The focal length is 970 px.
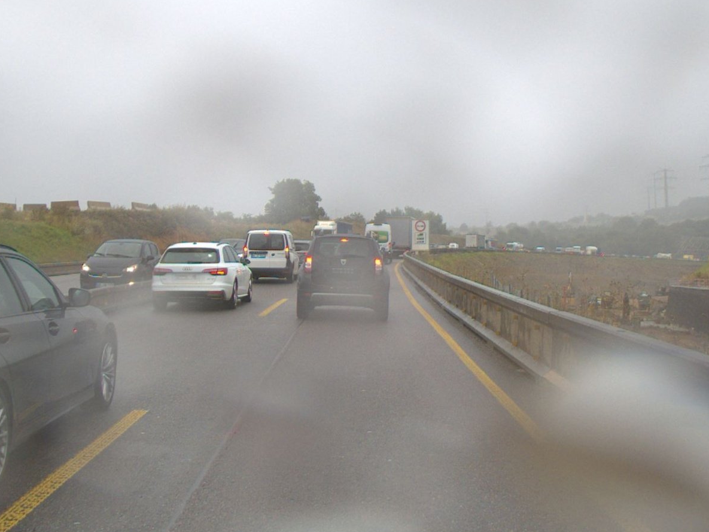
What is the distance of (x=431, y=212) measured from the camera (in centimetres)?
6438

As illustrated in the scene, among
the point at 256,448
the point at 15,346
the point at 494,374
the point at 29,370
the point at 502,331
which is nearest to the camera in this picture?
the point at 15,346

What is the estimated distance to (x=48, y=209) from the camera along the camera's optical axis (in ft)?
247

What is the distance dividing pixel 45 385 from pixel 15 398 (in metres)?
0.53

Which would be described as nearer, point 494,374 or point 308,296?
point 494,374

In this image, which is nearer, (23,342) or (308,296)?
(23,342)

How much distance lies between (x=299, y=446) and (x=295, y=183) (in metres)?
11.2

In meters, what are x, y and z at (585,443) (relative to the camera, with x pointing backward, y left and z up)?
(-7.53, -1.79, -1.31)

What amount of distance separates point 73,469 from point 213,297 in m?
13.7

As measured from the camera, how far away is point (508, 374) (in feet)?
37.6

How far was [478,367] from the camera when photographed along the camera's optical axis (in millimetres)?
12010

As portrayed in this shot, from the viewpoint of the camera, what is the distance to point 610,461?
7.85 meters

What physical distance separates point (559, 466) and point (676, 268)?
2.28 metres

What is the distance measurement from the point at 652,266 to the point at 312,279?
10330mm

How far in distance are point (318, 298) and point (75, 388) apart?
427 inches

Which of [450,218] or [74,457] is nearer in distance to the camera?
[74,457]

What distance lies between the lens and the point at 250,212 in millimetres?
18018

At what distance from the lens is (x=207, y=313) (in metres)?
20.1

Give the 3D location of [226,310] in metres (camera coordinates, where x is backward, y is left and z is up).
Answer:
(-20.36, 2.70, -0.89)

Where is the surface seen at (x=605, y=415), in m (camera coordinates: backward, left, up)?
(-8.10, -2.10, -1.19)

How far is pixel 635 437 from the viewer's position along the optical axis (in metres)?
7.34

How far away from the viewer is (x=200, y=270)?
2011cm

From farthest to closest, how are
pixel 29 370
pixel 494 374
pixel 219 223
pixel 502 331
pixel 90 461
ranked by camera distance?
pixel 219 223 > pixel 502 331 > pixel 494 374 > pixel 90 461 > pixel 29 370
